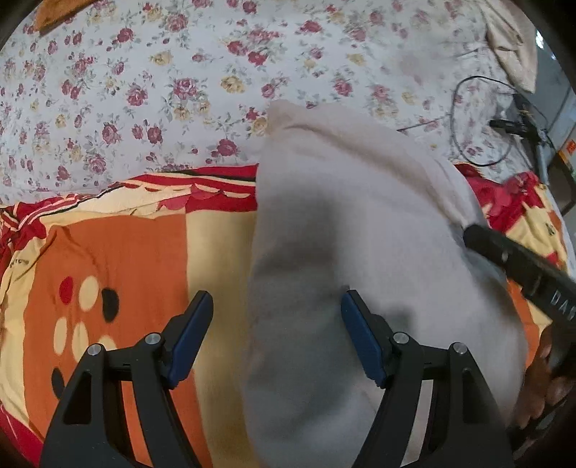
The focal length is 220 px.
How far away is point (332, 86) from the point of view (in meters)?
0.228

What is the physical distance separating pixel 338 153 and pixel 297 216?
62mm

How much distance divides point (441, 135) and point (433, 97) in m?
0.071

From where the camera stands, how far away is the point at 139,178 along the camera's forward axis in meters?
0.240

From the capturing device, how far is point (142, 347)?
2.47 inches

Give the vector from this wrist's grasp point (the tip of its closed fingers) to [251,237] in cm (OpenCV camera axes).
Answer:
(-2.6, -3.5, 8.7)

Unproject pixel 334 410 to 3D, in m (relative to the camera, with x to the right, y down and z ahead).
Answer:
(0.025, 0.076, 0.073)

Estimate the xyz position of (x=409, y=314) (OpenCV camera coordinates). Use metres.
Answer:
(0.074, 0.043, 0.103)

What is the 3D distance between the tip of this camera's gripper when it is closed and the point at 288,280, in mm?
19

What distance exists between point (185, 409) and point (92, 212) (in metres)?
0.254

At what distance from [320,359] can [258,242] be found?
7.7cm

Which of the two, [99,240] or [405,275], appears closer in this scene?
[405,275]

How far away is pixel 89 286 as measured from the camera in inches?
6.29

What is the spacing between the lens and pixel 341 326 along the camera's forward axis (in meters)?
0.099

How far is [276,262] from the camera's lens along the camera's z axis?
0.124 meters

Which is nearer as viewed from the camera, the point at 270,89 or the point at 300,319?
the point at 300,319

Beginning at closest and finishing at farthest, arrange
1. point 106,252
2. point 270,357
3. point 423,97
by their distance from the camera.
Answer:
point 270,357
point 106,252
point 423,97

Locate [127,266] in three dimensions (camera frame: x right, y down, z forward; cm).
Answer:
(-14.6, 2.9, 18.0)

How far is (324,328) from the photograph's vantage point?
0.099 meters

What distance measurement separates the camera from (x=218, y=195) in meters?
0.246

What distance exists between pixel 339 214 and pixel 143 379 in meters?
0.129

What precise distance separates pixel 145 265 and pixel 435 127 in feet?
1.495

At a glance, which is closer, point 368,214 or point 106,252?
point 368,214

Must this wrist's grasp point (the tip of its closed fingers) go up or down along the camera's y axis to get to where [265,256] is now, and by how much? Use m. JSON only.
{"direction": "up", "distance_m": 0.023}

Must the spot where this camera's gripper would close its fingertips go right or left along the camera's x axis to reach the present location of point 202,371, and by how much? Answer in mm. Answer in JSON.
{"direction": "left", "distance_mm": 55}

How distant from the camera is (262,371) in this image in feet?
0.293

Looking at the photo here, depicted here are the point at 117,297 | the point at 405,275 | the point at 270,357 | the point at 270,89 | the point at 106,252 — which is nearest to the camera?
the point at 270,357
